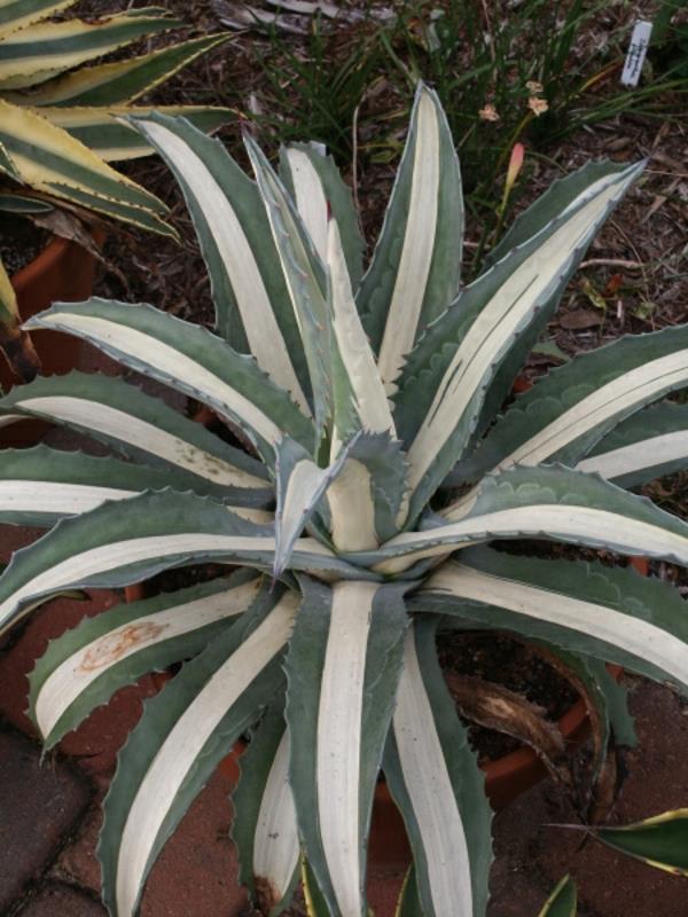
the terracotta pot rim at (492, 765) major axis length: 33 cm
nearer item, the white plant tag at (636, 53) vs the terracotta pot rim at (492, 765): The terracotta pot rim
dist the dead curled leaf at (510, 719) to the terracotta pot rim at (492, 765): 4 cm
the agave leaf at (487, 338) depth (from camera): 101 cm
